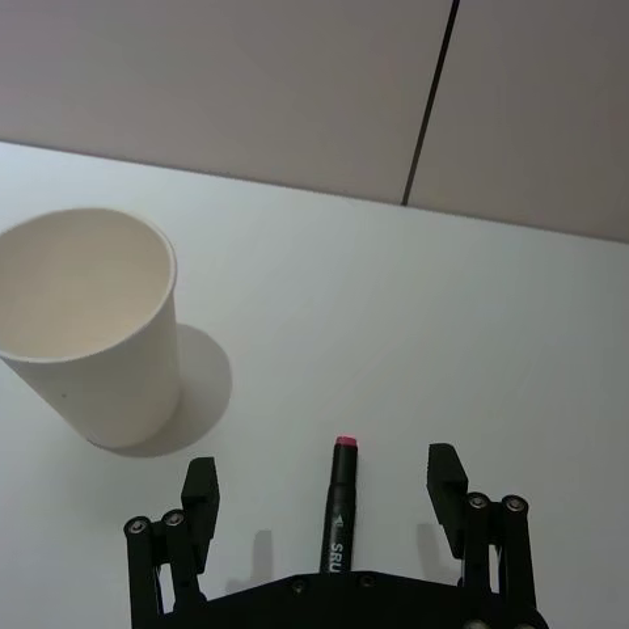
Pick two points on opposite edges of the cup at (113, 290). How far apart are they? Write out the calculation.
True span: about 8.5 cm
Endpoints: (31, 385), (163, 233)
Span in pixels = sqrt((163 - 31)^2 + (385 - 233)^2) = 201 px
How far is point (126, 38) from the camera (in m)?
0.36
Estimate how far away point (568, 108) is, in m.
0.34
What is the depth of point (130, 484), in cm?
29.3
